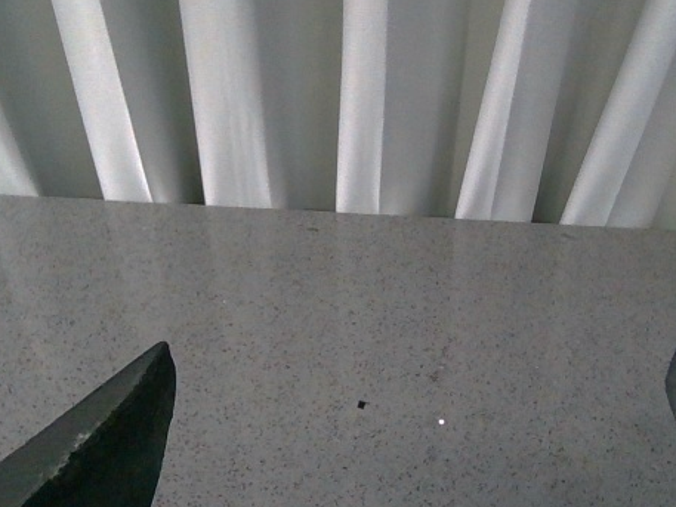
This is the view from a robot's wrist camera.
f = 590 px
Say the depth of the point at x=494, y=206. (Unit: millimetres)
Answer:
approx. 653 millimetres
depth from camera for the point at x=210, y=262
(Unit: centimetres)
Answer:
approx. 59.0 centimetres
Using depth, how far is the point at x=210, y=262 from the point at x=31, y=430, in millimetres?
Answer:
approx. 226 millimetres
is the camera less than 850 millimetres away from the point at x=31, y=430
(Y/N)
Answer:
Y
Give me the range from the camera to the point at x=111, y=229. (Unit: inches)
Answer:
approx. 25.1 inches
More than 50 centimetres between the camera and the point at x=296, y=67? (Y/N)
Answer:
Y
